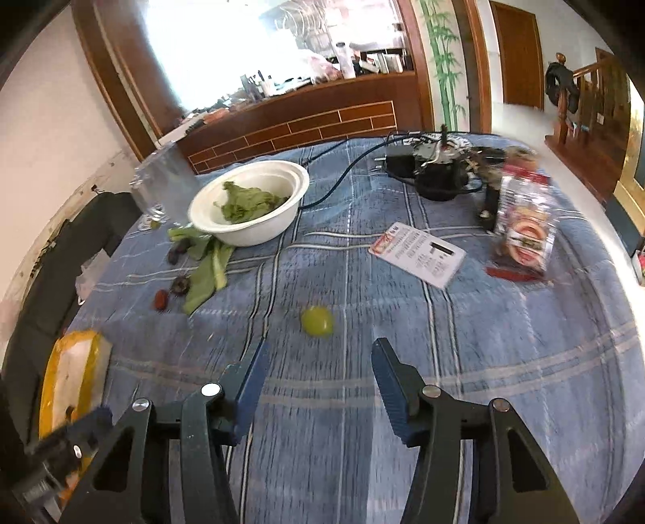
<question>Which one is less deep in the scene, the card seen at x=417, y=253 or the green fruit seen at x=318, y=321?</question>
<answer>Looks like the green fruit.</answer>
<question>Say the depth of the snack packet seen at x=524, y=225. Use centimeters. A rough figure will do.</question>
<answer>Estimated at 15 cm.</answer>
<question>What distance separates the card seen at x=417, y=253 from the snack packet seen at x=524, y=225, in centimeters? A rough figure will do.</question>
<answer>Just about 11 cm.</answer>
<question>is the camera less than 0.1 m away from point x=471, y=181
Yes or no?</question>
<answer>No.</answer>
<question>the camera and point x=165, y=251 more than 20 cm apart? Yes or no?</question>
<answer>Yes.</answer>
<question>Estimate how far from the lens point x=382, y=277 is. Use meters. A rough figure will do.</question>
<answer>0.21 m.</answer>
